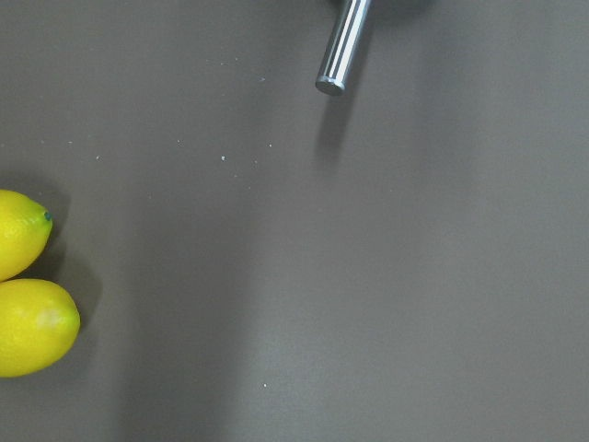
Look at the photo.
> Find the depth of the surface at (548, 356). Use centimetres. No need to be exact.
31
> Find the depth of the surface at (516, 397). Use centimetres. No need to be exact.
32
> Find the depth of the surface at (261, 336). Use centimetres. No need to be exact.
32
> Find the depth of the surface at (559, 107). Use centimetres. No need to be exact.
31
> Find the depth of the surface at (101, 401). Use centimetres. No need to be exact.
33
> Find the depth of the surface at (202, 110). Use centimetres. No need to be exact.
32
